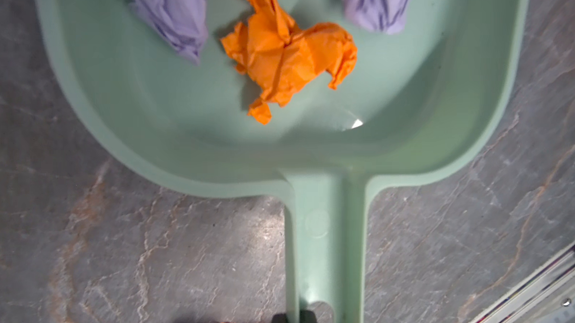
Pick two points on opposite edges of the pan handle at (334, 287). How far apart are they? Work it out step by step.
Actual span ≈ 2.7 cm
Edge pixels: (286, 286), (363, 289)
Apparent span = √((363 - 286)² + (289 - 286)²) = 77 px
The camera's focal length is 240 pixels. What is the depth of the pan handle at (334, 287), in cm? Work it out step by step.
Depth = focal length × actual span / apparent span = 240 × 2.7 / 77 = 8.4 cm
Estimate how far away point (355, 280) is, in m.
0.087
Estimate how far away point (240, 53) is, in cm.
8.7
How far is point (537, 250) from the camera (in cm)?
20.1
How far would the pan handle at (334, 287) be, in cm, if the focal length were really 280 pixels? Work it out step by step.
Depth = focal length × actual span / apparent span = 280 × 2.7 / 77 = 9.8 cm
